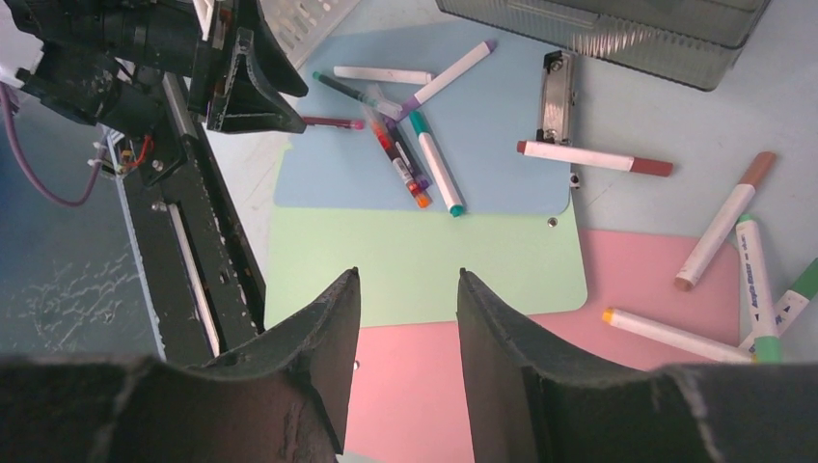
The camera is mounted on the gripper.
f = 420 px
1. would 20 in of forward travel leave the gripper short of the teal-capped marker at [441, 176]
No
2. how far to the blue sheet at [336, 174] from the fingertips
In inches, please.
12.4 in
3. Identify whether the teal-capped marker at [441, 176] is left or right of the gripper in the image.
Right
